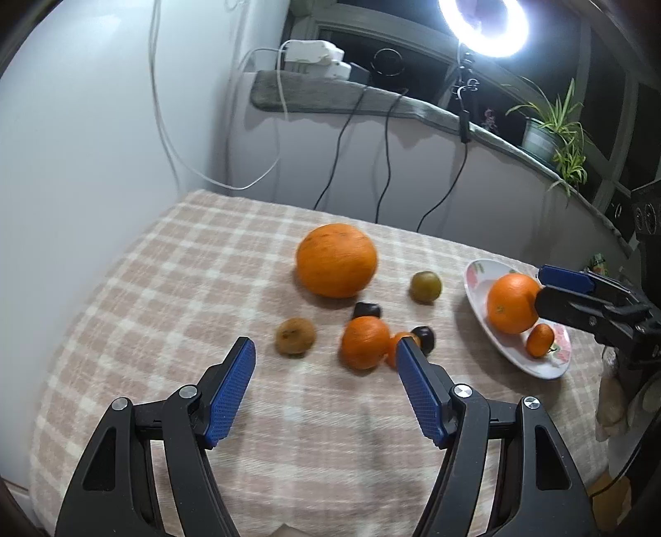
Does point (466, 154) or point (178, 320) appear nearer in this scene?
point (178, 320)

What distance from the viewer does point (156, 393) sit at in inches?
5.08

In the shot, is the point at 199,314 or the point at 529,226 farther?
the point at 529,226

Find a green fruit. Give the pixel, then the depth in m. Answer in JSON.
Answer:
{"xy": [425, 286], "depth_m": 0.238}

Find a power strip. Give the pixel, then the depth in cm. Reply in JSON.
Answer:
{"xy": [313, 57], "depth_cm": 33.5}

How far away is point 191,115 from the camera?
0.926 ft

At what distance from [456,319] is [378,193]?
349 mm

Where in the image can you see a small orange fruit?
[393,345]

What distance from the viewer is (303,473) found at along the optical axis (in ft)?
0.38

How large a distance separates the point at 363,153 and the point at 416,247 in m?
0.24

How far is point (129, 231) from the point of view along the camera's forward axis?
0.22 m

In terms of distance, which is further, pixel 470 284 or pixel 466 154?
pixel 466 154

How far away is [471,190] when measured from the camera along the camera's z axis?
0.48 metres

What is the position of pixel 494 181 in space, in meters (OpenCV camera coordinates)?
(0.383, -0.212, 0.454)

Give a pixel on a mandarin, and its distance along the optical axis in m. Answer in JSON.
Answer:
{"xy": [366, 343], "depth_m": 0.167}

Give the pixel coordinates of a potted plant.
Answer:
[549, 132]

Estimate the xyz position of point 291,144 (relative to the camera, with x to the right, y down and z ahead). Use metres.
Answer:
(-0.068, -0.255, 0.449)

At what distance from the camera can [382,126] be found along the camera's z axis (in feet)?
1.36

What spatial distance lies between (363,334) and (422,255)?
191 millimetres

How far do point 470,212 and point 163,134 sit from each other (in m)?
0.61

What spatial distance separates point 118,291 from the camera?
17.9 cm

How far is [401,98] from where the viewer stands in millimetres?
369

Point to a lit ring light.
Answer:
[481,24]
